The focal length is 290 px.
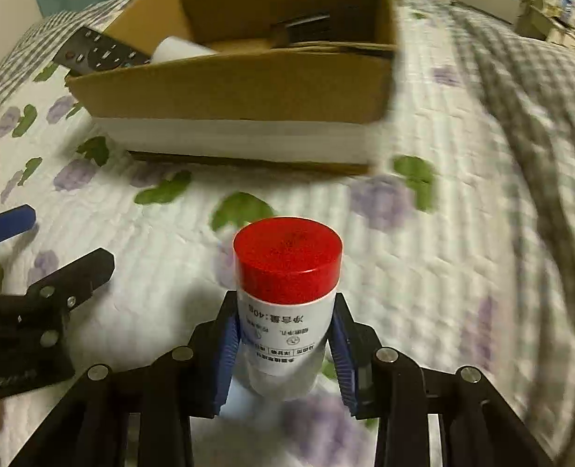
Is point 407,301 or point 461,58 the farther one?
point 461,58

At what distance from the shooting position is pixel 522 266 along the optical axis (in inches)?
4.88

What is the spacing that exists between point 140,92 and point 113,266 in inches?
3.94

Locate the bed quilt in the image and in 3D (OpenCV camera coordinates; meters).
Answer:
[447,285], at (0.089, 0.029, 0.140)

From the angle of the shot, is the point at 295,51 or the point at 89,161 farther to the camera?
the point at 89,161

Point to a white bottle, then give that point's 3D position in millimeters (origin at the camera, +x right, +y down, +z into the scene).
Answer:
[284, 331], at (-1, 32, 90)

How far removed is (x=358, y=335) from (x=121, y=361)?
14.5 cm

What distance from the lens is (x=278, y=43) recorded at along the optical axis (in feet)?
0.680

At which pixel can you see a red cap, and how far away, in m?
[286, 266], 0.083 m

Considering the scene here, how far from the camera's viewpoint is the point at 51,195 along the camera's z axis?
190mm

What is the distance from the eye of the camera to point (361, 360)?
7.6 cm

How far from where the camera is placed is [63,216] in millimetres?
181

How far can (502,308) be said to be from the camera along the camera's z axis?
0.120 m

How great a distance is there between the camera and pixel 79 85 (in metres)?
0.134

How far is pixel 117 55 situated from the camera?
14.8cm

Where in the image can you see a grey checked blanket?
(542, 122)

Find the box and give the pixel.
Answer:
(238, 98)

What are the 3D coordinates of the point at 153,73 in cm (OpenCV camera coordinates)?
(-7.1, -8.4, 12.3)

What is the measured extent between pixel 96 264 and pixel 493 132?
0.275 m

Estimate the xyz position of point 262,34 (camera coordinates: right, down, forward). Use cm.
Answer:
(-2.8, -22.2, 26.5)

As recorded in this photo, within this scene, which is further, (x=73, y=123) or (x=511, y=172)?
(x=73, y=123)

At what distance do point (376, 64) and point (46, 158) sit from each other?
0.310 m
